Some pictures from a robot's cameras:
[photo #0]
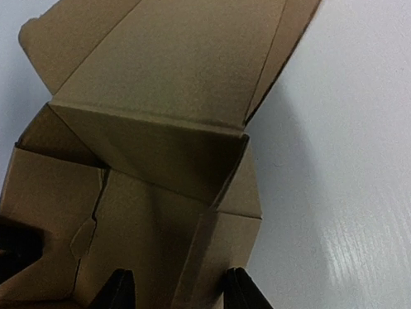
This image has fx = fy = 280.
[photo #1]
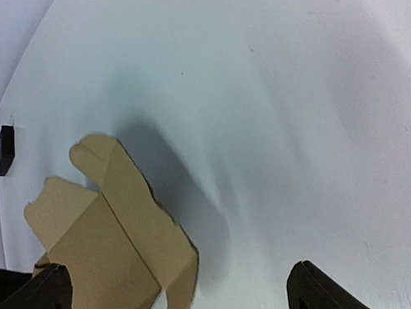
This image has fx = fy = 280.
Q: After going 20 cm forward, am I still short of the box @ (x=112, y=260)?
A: no
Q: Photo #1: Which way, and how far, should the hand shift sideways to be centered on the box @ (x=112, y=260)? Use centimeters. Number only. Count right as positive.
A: -5.3
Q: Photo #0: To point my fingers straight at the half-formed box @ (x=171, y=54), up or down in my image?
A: up
